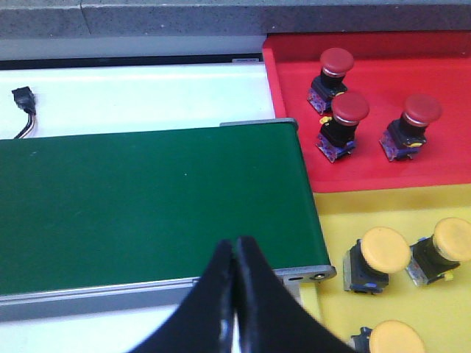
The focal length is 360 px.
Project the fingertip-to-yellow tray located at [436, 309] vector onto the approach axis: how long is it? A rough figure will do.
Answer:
roughly 169 millimetres
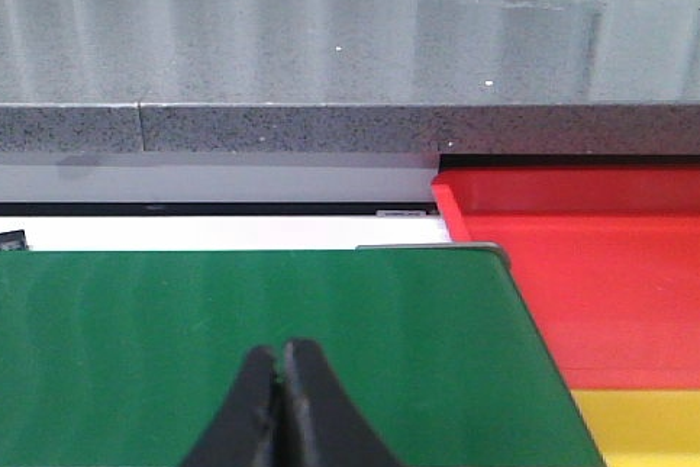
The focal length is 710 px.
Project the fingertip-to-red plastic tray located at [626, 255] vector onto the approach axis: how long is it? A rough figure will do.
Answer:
roughly 351 millimetres
